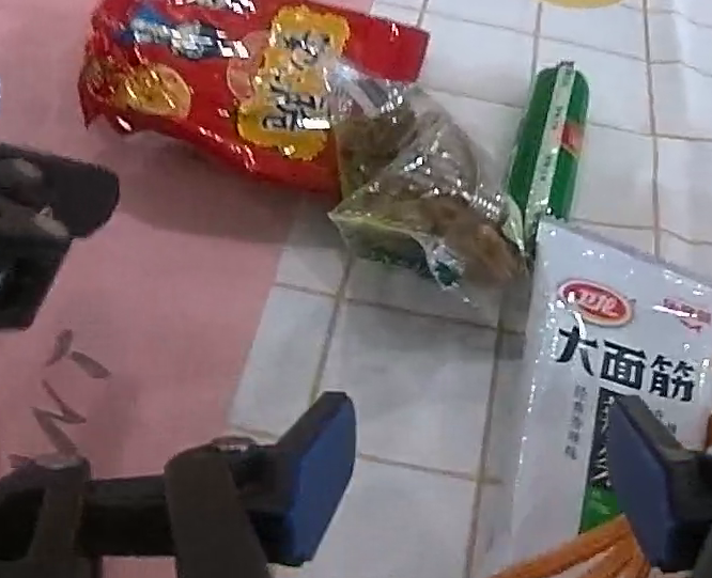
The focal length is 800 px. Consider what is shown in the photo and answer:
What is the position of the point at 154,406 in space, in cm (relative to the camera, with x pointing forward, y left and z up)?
(21.8, 5.7, -3.3)

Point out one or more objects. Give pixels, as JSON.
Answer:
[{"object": "clear bag", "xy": [421, 186]}, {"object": "white packet", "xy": [609, 389]}]

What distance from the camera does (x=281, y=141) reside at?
0.814ft

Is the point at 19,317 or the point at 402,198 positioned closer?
the point at 19,317

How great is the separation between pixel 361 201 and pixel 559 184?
71 millimetres

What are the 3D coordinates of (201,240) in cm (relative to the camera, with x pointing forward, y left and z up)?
(24.9, 4.9, 1.5)

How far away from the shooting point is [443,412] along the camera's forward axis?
22.2 centimetres

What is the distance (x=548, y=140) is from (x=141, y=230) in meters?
0.135

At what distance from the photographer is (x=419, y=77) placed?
296 millimetres

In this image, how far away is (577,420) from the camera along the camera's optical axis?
0.675 feet

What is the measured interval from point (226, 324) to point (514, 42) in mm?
170

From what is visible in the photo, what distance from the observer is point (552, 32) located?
1.041 feet

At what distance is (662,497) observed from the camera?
0.301 feet

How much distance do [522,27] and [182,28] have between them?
14.3cm

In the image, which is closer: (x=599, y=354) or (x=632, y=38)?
(x=599, y=354)

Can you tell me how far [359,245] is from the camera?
0.743 ft

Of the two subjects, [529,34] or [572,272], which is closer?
[572,272]

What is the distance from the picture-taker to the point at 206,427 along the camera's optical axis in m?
0.216
